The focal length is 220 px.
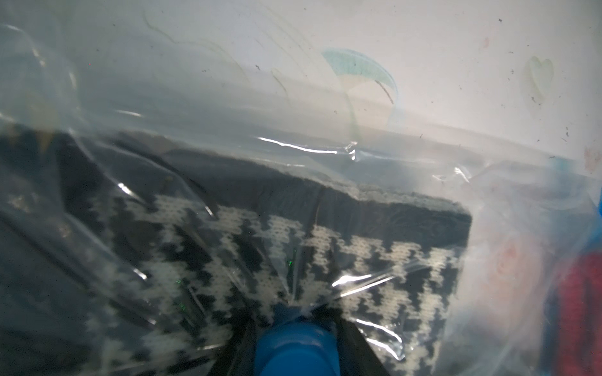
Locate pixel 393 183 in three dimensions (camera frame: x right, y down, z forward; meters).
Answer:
(0.060, -0.002, 0.141)

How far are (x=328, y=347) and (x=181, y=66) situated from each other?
13.5 cm

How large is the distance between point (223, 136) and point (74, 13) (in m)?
0.07

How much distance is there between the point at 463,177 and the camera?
16.0 cm

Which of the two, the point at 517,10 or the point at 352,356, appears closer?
the point at 352,356

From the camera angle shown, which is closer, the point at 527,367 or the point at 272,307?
the point at 272,307

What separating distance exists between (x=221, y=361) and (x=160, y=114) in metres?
0.10

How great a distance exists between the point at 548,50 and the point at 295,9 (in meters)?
0.23

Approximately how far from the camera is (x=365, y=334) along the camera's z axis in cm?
10.8

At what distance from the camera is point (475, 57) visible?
6.65 inches

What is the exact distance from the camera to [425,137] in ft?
0.50

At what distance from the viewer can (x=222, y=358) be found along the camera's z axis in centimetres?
7.0

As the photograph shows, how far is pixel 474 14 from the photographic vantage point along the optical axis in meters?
0.17

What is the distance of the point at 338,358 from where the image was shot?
0.273 ft

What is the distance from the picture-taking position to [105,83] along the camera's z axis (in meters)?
0.10

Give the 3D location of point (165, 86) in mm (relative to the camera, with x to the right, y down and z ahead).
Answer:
(-64, -45, 104)

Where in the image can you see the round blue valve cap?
(296, 350)

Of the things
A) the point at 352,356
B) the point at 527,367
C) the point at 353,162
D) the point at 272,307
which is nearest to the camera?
the point at 352,356
